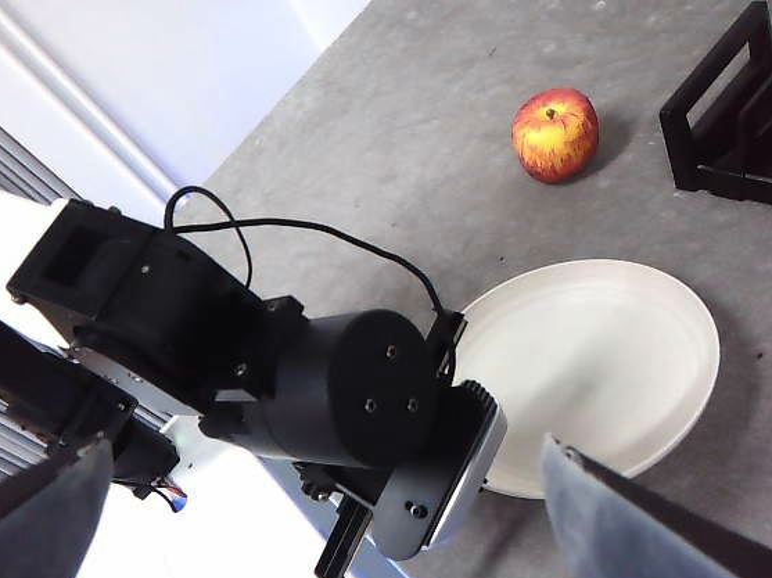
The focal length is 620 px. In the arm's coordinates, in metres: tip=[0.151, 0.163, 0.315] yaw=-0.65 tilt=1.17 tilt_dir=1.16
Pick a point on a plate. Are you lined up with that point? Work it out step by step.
Plate: pixel (607, 362)
Spot straight below the gripper: below the picture
Offset right in the picture ~ 0.059 m
Offset up in the picture ~ 0.210 m
Picture right, in the arm's axes = (cos(yaw), sin(yaw)) = (cos(-0.65), sin(-0.65)) = (0.796, -0.605)
Picture up, in the arm's axes = (-sin(yaw), cos(yaw)) = (0.605, 0.796)
Move = offset right * picture right + offset up * picture up = 0.059 * (0.796, -0.605) + 0.210 * (0.605, 0.796) = (0.174, 0.131) m
Target = tip + move = (0.151, 0.163) + (0.174, 0.131) = (0.325, 0.294) m
Length of the move = sqrt(0.174**2 + 0.131**2) = 0.218 m
Lined up (within 0.02 m)? 0.218 >= 0.02, so no
